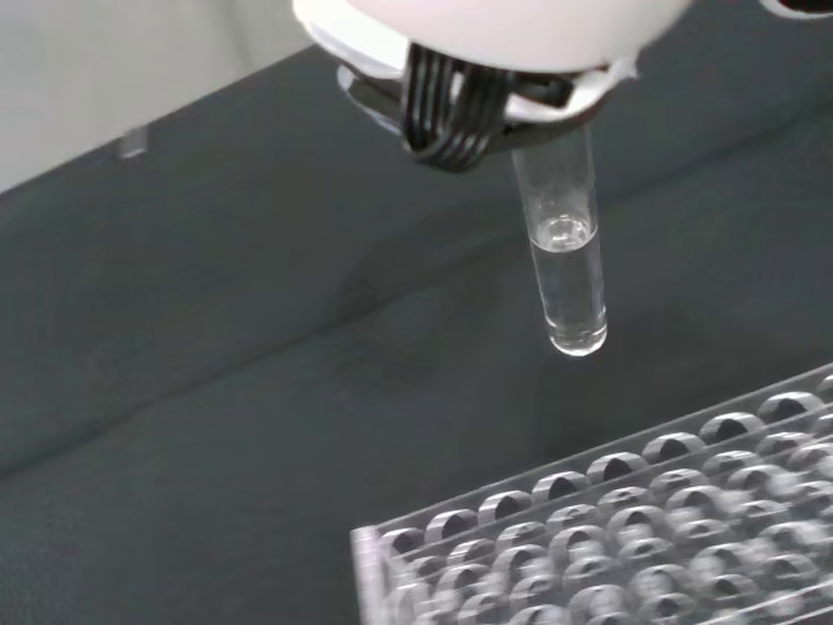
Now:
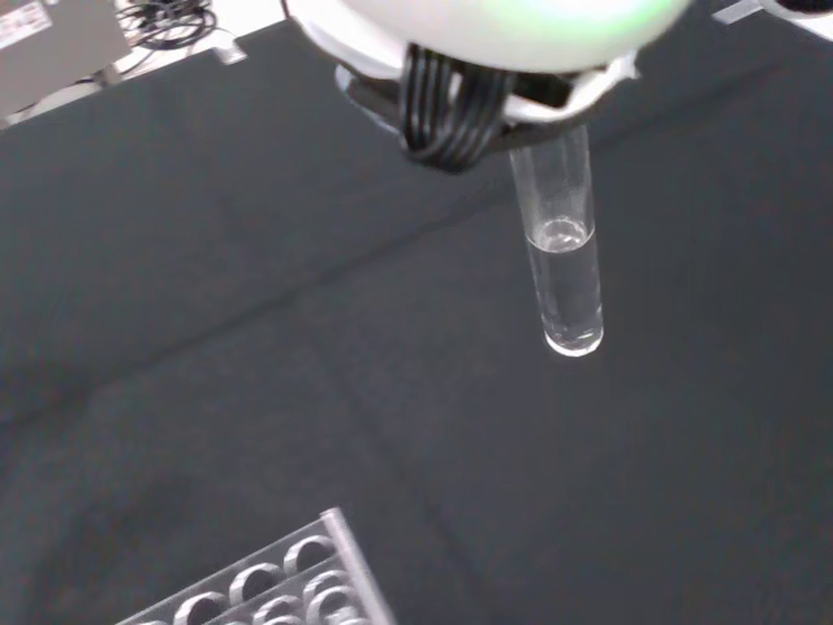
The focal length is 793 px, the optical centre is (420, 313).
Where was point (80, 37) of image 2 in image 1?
out of view
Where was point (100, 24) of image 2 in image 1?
out of view
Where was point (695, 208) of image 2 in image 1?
out of view
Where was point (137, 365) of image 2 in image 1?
[617, 196]
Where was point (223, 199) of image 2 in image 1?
[681, 35]
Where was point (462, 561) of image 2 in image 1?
out of view
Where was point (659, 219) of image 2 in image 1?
out of view
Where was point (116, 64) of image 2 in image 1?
out of view
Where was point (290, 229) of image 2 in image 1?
[766, 62]
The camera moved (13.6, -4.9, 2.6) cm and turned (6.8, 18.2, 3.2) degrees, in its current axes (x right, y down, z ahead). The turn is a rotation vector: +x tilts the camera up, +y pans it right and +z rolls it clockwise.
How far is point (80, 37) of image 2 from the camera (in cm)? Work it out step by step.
Same point in image 1: out of view, so can't triangulate
Depth: about 158.8 cm
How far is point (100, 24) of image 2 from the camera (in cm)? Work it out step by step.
Same point in image 1: out of view, so can't triangulate
Depth: about 159.6 cm
